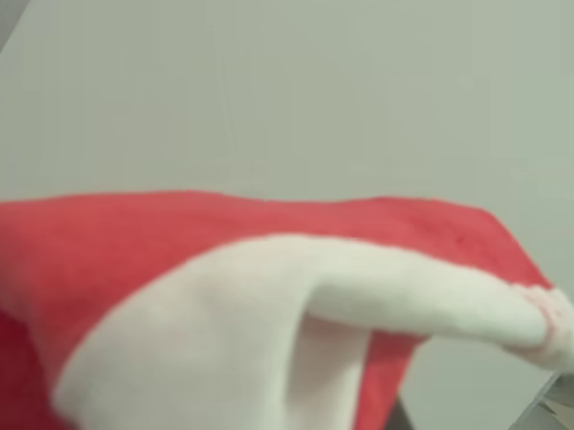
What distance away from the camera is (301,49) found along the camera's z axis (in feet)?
1.797

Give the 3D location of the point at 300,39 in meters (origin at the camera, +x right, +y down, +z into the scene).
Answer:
(0.011, -0.149, 0.543)

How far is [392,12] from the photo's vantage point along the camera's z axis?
0.577 m

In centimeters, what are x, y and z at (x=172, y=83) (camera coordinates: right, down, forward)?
(-9.1, -10.5, 50.5)

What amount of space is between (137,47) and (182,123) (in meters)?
0.071

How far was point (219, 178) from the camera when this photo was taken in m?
0.558

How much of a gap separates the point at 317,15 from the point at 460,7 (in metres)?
0.156

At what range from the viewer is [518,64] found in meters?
0.677

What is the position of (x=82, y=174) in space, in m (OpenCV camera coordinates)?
(-0.162, -0.032, 0.497)

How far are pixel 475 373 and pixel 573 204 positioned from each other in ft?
0.900

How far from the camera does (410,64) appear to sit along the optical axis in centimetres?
61.0

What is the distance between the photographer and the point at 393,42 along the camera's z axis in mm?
592

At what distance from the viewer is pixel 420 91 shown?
0.630m

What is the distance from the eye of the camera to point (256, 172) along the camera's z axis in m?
0.578

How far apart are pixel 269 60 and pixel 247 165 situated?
0.093m

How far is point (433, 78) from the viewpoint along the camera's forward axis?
2.071 ft
